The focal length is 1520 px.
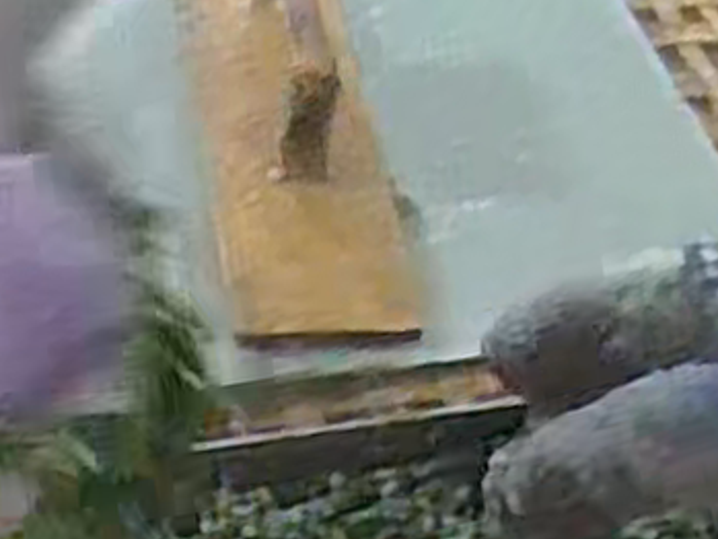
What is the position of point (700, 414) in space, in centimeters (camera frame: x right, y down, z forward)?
(5.1, 2.2, 23.3)

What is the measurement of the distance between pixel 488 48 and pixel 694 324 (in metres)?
0.250

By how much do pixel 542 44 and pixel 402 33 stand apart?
45mm

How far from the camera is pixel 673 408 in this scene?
235 mm

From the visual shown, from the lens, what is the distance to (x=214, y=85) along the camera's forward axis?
1.460ft

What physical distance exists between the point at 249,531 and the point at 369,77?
174 mm

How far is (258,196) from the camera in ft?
1.369

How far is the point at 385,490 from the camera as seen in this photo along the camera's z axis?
1.185 ft

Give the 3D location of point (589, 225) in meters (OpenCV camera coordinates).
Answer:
(0.065, -0.012, 0.436)

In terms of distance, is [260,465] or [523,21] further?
[523,21]

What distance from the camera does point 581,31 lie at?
0.506 m

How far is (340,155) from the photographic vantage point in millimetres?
439

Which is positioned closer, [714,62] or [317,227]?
[317,227]

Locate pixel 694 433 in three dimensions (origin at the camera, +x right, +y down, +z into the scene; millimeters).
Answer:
(50, 25, 233)

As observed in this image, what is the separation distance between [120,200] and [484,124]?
0.205 m

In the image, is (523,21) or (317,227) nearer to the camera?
(317,227)

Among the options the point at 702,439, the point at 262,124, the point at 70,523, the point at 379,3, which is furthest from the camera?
the point at 379,3

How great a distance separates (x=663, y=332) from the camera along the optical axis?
0.256m

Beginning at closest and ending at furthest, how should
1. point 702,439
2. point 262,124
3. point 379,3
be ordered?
point 702,439 → point 262,124 → point 379,3

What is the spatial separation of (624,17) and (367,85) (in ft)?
0.343

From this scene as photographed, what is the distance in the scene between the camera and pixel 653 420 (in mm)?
237

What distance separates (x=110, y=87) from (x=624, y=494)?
0.250 m

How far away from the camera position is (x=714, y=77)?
51.9 centimetres
